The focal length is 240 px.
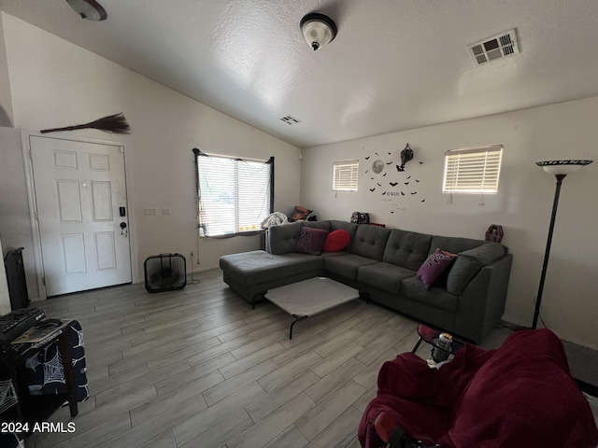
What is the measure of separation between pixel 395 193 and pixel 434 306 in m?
1.84

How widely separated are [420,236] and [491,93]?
1758mm

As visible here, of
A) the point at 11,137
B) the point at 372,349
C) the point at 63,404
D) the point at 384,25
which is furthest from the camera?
the point at 11,137

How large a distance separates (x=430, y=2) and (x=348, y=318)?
9.38 ft

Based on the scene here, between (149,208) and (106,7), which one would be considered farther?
(149,208)

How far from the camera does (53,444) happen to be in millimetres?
1329

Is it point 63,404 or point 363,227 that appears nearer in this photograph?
point 63,404

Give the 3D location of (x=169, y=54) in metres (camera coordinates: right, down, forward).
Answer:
(-1.51, -1.98, 2.76)

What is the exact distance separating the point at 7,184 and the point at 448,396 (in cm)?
460

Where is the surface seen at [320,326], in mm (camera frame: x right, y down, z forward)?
(240, 1118, 2580)

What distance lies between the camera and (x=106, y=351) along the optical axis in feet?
6.86

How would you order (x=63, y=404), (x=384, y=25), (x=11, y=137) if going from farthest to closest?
(x=11, y=137) → (x=384, y=25) → (x=63, y=404)

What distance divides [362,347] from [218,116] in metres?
4.14

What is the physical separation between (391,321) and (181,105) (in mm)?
4338

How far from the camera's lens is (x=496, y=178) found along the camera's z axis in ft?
9.16

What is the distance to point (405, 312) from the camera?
2.75 meters

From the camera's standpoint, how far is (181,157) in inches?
152

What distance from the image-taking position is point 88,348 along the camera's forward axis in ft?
6.93

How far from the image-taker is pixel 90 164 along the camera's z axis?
10.3 ft

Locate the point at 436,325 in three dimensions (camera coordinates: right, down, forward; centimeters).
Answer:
(147, 108, 252)

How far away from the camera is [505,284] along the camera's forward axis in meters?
2.63

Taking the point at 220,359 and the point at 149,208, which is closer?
the point at 220,359

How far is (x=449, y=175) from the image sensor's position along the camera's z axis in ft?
10.4
